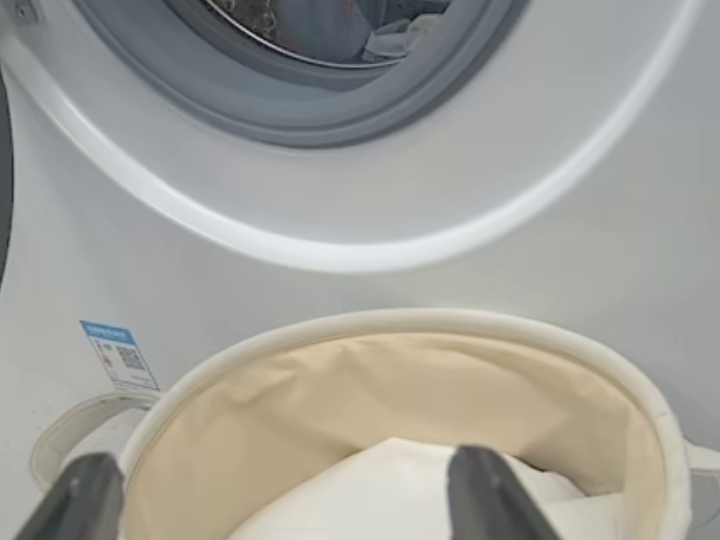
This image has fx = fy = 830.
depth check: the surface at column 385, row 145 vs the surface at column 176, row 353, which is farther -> The surface at column 176, row 353 lies farther out.
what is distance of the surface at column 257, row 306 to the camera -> About 63.7 centimetres from the camera.
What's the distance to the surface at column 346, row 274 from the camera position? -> 56.8 centimetres or so.
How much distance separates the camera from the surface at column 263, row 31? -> Depth: 63.0 centimetres.
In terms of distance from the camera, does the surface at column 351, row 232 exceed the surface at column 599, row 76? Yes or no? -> yes
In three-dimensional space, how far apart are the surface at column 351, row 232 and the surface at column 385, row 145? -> About 7.4 centimetres apart.
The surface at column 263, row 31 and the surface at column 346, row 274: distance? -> roughly 19.9 centimetres
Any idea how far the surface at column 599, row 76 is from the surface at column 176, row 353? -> The distance is about 45.6 centimetres.
